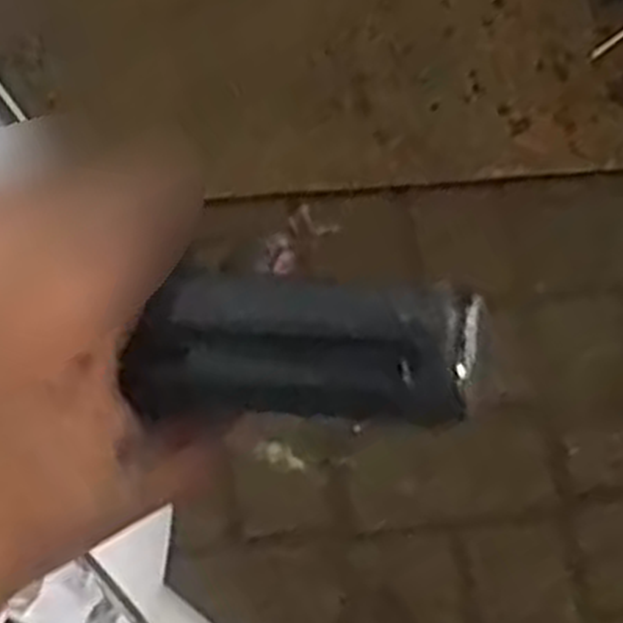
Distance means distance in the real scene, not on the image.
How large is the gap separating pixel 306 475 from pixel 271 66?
0.474 m

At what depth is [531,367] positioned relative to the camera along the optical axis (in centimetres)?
115.0

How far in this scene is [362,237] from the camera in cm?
113.2

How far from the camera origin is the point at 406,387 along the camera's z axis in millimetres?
190

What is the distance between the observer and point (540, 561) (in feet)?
3.389

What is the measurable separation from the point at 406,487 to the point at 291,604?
15.6 cm

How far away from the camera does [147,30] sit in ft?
4.264

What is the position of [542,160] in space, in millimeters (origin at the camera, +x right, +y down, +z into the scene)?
(243, -158, 1220)

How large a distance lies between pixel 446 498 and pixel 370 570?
0.330 ft

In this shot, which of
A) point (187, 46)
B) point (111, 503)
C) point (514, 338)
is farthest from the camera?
point (187, 46)

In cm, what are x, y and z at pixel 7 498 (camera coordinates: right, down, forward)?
(-5.3, 3.2, 18.8)

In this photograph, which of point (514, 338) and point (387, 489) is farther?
point (514, 338)

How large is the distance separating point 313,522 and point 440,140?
0.431m

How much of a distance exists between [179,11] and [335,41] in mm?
195

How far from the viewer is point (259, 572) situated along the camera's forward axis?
1004 mm

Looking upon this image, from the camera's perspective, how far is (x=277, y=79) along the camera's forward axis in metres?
1.249

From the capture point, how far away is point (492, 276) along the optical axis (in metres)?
1.186

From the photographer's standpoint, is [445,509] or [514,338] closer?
[445,509]

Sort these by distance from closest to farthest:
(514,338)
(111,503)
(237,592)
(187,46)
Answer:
(111,503) < (237,592) < (514,338) < (187,46)

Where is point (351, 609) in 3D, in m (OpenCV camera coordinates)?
(0.037, 0.274, 1.007)

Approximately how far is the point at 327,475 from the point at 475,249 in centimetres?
29.7

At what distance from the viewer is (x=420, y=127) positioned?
1.195 m
